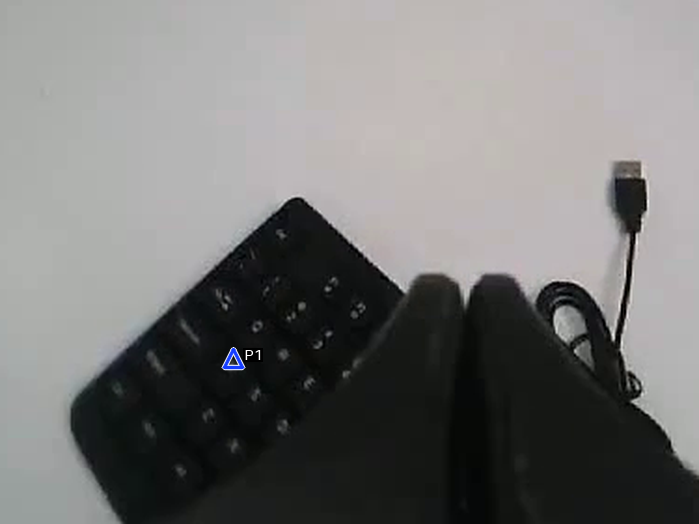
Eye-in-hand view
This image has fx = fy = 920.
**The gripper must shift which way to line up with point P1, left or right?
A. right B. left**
B. left

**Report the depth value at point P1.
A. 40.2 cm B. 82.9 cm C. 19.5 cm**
A. 40.2 cm

